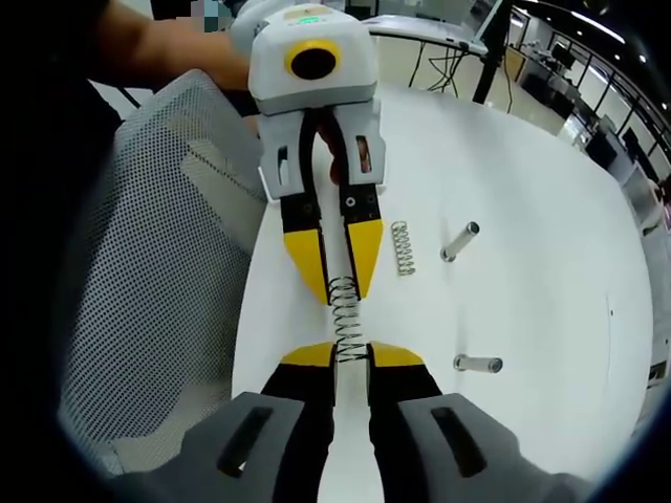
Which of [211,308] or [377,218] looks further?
[211,308]

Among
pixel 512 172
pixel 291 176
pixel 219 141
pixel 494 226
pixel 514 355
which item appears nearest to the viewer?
pixel 291 176

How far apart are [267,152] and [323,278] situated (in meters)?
0.085

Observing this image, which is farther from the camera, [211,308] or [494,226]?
[494,226]

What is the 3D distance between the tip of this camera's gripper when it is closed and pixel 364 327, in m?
0.060

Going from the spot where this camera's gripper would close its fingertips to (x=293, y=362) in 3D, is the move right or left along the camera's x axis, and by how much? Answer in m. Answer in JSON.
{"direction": "left", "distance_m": 0.026}

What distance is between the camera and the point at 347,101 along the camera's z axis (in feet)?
0.394

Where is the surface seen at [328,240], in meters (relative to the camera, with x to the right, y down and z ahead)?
(-0.015, -0.007, 0.222)

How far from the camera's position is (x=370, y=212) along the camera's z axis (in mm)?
128

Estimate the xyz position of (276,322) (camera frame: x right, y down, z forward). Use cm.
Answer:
(-6.1, 6.8, 18.8)

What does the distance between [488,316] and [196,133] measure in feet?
1.151

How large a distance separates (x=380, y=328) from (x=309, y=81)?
19.0cm

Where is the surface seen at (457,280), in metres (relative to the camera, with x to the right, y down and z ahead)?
(0.113, 0.032, 0.199)

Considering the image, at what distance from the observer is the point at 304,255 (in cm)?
12.7

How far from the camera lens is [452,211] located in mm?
235

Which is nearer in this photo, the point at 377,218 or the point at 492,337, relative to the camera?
the point at 377,218

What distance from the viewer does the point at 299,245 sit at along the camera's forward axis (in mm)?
127

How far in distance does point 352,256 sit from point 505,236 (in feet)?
0.702

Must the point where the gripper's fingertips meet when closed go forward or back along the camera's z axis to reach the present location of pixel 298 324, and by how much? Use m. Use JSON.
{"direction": "forward", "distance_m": 0.061}

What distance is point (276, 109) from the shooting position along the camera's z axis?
0.115 metres

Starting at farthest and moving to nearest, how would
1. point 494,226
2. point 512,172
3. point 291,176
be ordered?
point 512,172, point 494,226, point 291,176

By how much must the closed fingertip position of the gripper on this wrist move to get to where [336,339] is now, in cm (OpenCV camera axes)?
(-1.0, 1.7, 5.4)

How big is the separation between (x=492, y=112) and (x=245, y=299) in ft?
1.968

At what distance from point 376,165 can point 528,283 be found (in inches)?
9.01

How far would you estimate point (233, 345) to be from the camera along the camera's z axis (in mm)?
217

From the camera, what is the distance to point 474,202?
0.241 m

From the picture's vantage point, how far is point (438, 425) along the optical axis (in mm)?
42
